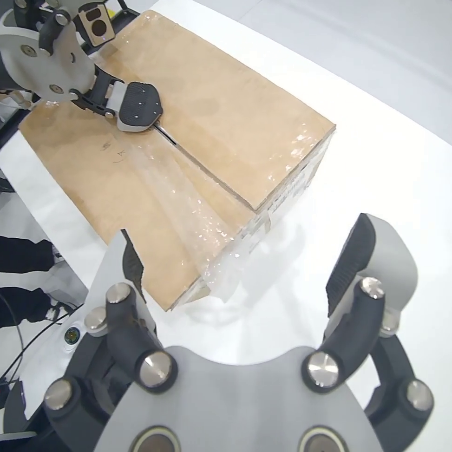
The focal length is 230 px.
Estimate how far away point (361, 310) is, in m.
0.069
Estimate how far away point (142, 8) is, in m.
1.307
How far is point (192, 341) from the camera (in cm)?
33.5
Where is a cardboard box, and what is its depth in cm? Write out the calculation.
Location: (198, 192)
Edges: (96, 231), (266, 79)
Span in the image = √((266 - 96)² + (231 - 79)²) = 228 px
Actual span ≈ 23.6 cm
Depth = focal length × actual span / span in the image = 230 × 23.6 / 228 = 23.8 cm
